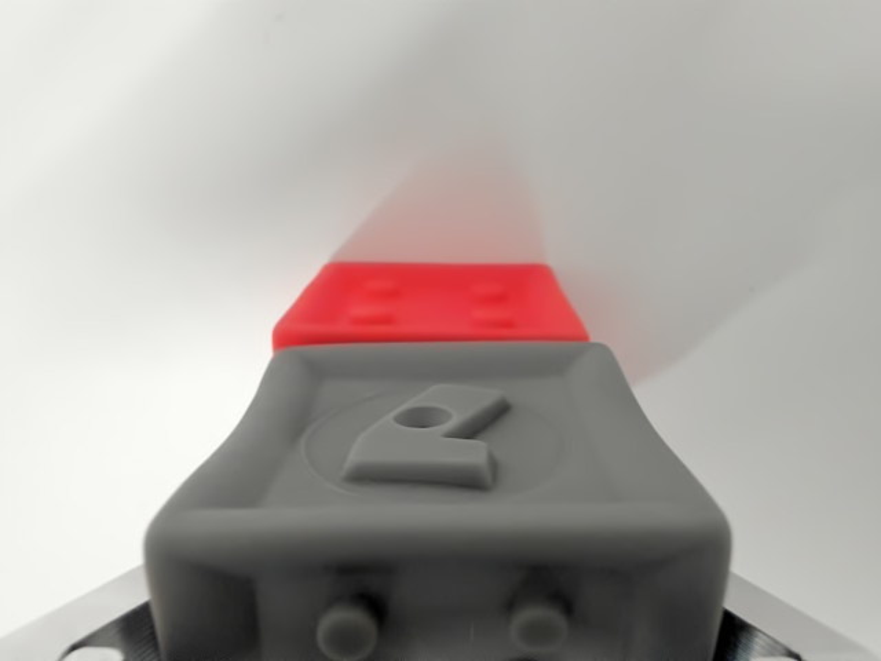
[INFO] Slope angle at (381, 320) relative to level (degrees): 89
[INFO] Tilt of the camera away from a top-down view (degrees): 18
